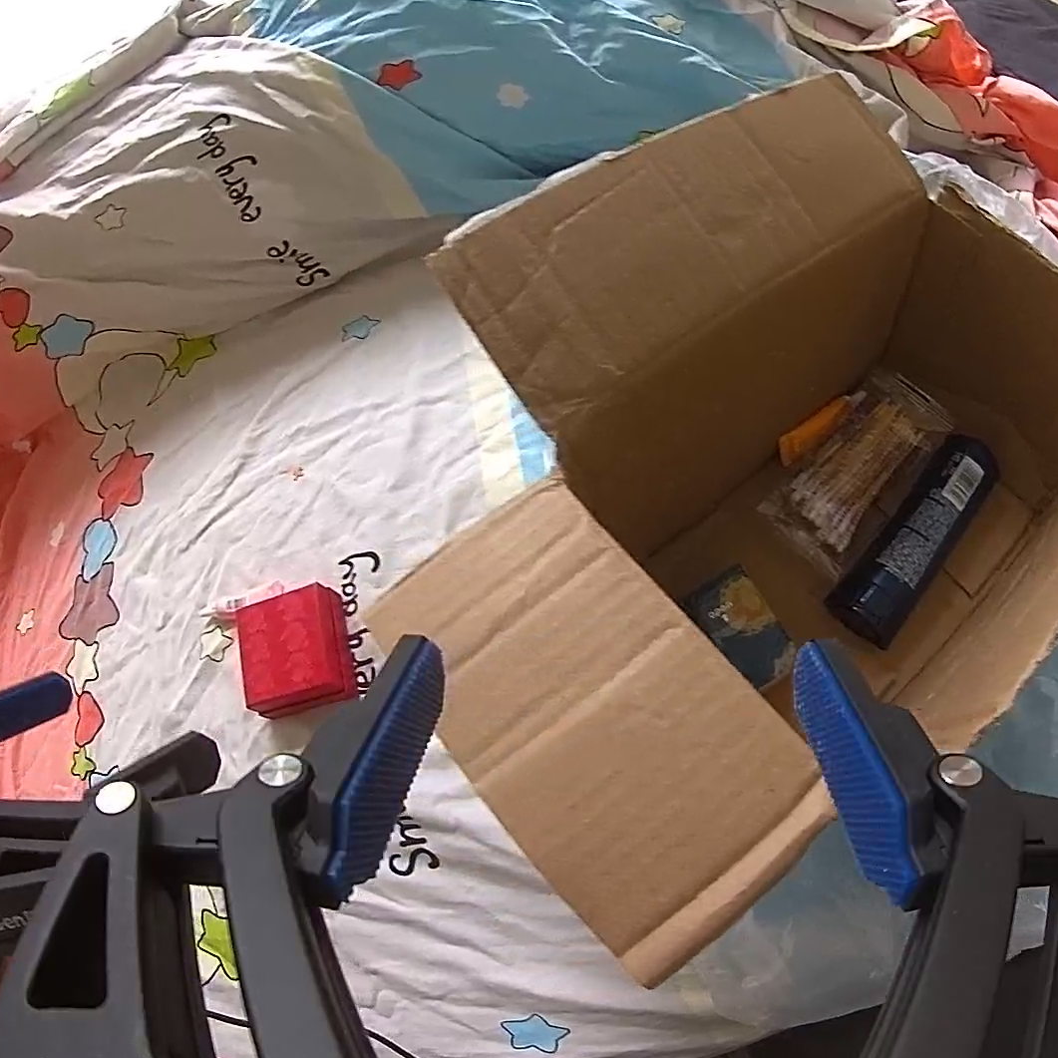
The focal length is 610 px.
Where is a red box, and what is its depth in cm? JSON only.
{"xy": [291, 651], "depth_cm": 32.3}
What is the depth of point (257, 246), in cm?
43.7
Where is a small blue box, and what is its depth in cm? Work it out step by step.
Pixel: (740, 621)
Opposite edges: (708, 581), (777, 679)
Size in pixels = sqrt((777 - 708)^2 + (679 - 581)^2) = 120 px
True size ≈ 6.3 cm
Depth = focal length * true size / size in pixels = 610 * 6.3 / 120 = 32.0 cm
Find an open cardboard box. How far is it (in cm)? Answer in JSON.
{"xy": [714, 390], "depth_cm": 26.3}
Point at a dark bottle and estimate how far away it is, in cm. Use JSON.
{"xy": [919, 541], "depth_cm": 30.5}
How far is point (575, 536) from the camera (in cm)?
19.4
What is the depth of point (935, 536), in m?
0.304
